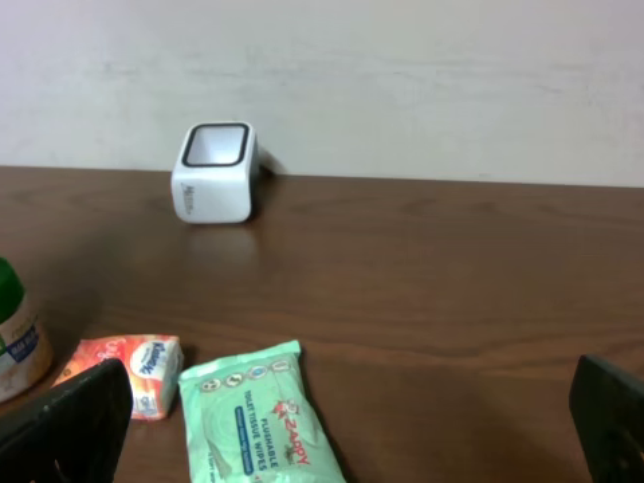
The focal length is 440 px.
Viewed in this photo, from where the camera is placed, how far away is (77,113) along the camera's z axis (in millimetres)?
640

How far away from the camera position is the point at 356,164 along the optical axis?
1.974 ft

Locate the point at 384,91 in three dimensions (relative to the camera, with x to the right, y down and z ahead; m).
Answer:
(0.080, -0.189, 0.546)

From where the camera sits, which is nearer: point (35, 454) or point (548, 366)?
point (35, 454)

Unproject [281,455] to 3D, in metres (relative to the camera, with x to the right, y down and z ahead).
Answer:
(-0.021, 0.113, 0.230)

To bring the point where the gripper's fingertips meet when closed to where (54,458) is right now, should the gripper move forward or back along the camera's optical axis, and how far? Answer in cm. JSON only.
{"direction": "back", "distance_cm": 2.3}

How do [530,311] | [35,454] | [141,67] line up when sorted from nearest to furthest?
1. [35,454]
2. [530,311]
3. [141,67]

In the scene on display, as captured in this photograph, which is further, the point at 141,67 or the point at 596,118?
the point at 141,67

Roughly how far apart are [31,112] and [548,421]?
74.8cm

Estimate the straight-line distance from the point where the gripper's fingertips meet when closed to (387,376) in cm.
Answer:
22.9

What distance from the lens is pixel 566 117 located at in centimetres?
52.0

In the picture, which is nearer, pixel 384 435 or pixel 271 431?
pixel 271 431

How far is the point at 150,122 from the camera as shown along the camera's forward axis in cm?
62.6

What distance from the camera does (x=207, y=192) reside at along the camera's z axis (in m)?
0.489

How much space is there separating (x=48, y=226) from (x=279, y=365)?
390 mm

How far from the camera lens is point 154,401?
27.8cm

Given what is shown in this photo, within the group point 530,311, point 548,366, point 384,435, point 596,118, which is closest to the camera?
point 384,435

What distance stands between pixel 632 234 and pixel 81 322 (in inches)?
21.81

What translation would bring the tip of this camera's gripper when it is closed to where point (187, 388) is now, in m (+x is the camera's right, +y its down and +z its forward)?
(-0.091, 0.060, 0.189)

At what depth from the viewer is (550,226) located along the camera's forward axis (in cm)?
47.6

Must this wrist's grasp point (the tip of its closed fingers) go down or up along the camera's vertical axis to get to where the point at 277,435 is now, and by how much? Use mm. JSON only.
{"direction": "down", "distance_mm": 72}

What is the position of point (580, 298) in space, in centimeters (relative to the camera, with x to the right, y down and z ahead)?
(22.7, 5.0, 36.9)

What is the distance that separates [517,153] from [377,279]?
0.291 meters

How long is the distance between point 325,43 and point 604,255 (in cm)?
39.6

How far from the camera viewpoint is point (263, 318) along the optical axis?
371mm

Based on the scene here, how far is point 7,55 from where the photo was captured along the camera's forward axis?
24.17 inches

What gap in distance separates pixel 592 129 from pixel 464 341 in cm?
36.5
